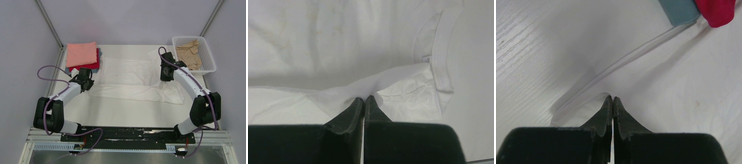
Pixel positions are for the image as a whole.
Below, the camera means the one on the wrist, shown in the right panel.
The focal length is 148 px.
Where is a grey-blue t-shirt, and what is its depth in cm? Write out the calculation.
Pixel: (680, 12)
Endpoints: (665, 13), (699, 13)
Size in pixels = 699 − 665 = 34 px
Real size ≈ 4.0 cm
Depth = focal length × real size / size in pixels = 148 × 4.0 / 34 = 17.4 cm
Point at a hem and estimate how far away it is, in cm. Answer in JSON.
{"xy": [627, 59], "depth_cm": 19.4}
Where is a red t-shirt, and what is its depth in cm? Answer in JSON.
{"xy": [716, 12], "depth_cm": 16.2}
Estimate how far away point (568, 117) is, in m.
0.186
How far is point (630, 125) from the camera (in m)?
0.081
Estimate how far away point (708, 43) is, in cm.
24.3
